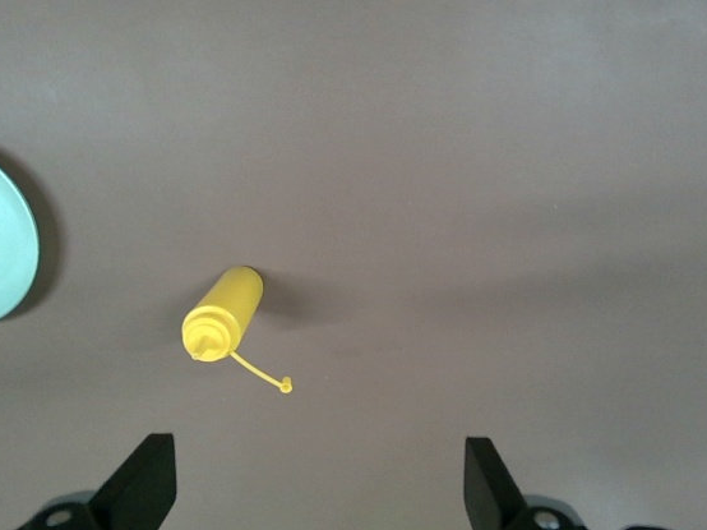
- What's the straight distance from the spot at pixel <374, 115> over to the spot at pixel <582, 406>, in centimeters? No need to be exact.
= 42
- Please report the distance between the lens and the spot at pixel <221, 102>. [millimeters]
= 489
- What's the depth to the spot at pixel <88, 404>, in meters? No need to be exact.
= 0.57
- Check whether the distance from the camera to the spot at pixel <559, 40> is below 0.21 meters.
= no
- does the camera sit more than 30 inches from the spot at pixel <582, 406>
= no
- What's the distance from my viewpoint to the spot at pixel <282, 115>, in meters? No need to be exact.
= 0.49
